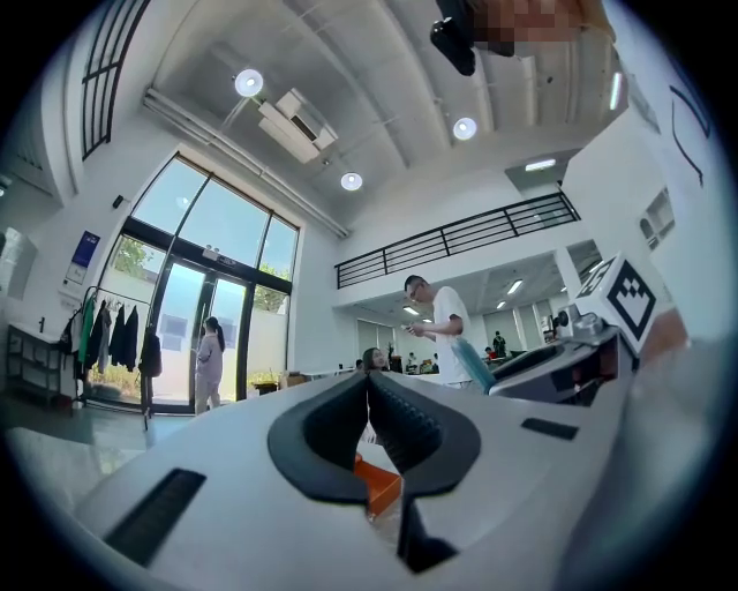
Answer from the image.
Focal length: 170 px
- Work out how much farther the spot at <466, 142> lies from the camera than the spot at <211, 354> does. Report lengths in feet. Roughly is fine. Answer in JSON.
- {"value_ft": 6}
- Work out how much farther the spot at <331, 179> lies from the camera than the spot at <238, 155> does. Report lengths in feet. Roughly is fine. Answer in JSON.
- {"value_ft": 7}
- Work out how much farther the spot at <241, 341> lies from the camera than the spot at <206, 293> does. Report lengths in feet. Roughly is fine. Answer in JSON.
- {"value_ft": 1}
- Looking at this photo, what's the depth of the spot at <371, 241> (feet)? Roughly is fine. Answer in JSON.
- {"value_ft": 15}
